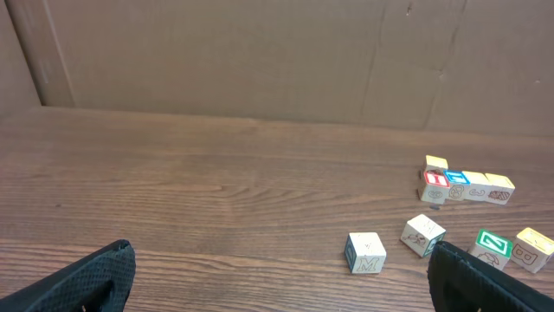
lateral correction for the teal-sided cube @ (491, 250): right
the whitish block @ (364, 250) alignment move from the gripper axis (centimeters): 8.7 to the right and 13.2 down
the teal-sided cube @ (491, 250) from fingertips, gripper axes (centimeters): 21.9 to the right, 13.9 down and 14.4 forward
